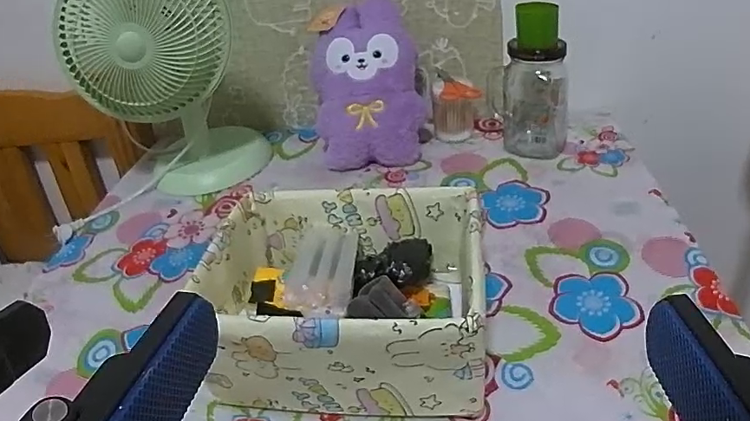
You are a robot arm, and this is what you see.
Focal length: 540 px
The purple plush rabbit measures 13 centimetres across.
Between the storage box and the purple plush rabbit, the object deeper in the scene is the purple plush rabbit.
